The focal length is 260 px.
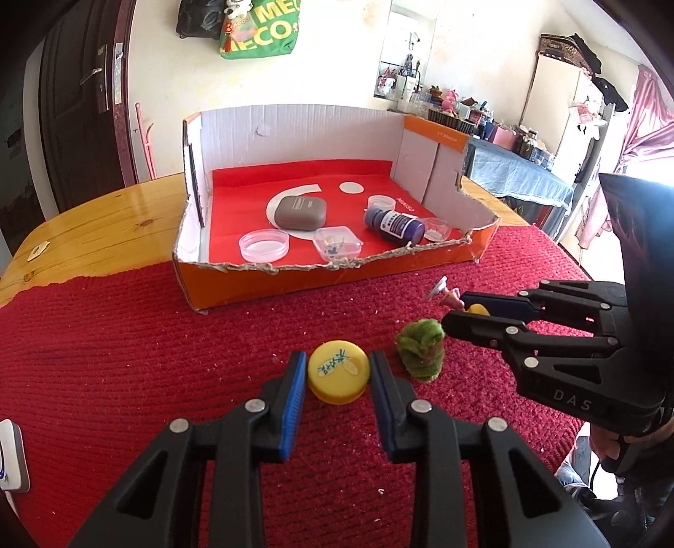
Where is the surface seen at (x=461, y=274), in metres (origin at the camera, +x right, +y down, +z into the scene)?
(0.119, -0.017, 0.226)

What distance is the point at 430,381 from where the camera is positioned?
0.483 ft

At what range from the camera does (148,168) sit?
34.42 inches

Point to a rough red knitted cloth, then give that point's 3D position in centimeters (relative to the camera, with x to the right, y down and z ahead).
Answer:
(126, 346), at (-14.5, 3.7, 13.1)

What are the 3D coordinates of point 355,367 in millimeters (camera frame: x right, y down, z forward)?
(8, 34, 112)

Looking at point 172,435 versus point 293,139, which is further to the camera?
point 293,139

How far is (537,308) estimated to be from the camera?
0.432 feet

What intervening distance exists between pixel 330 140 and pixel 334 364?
0.298 metres

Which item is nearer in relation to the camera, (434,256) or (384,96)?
(434,256)

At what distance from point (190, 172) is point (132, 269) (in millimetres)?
103

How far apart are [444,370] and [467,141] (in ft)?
0.765

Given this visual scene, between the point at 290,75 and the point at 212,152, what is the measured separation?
103.4 cm

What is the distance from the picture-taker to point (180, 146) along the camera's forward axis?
0.912m

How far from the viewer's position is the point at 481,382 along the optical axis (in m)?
0.149

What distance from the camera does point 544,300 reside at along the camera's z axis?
129 millimetres

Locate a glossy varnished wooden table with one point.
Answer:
(105, 223)

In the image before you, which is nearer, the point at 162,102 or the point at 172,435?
the point at 172,435

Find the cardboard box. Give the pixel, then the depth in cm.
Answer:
(433, 168), 28.1 cm

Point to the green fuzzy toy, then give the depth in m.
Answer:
[421,350], 0.136 m

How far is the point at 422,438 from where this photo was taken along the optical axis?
0.068 meters

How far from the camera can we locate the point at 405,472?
0.357 feet
